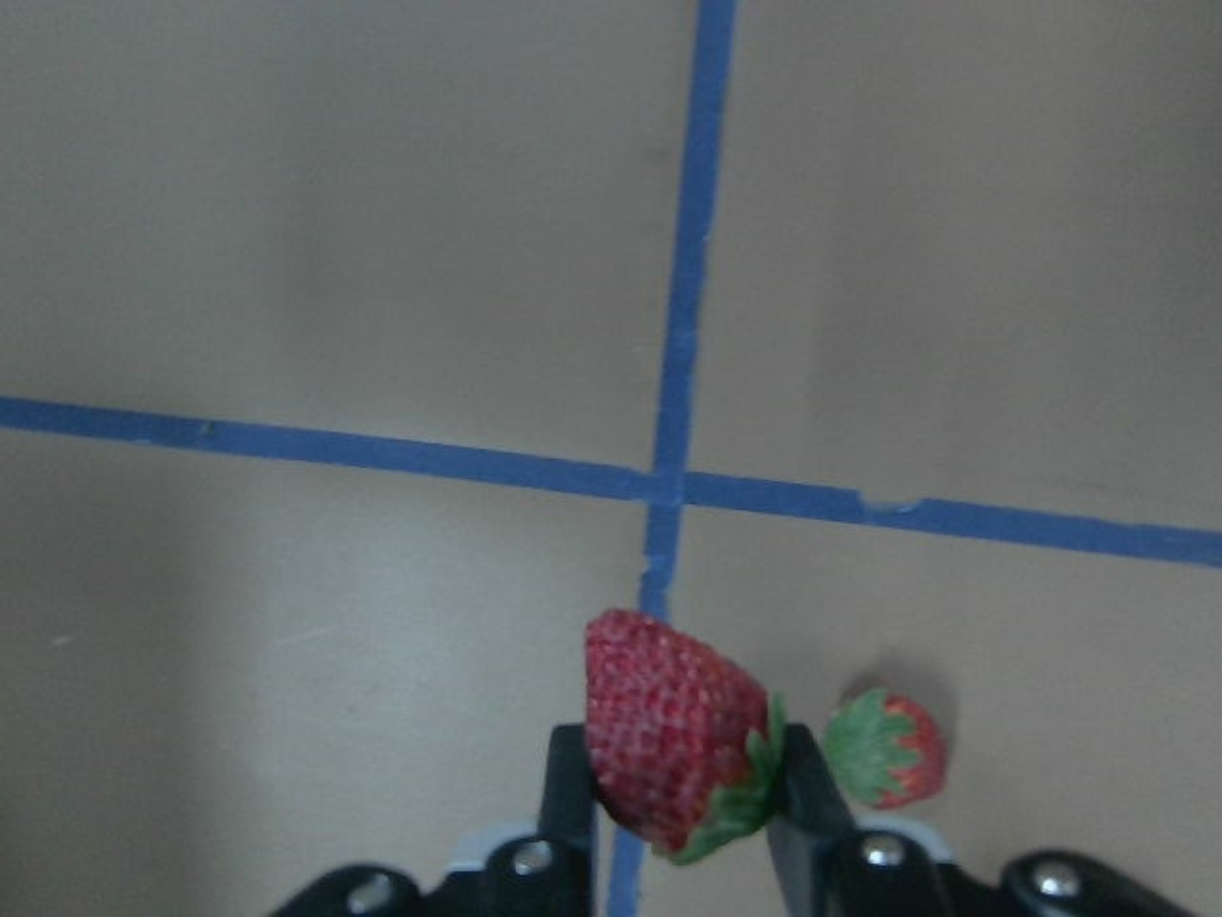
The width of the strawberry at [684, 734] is 3 centimeters.
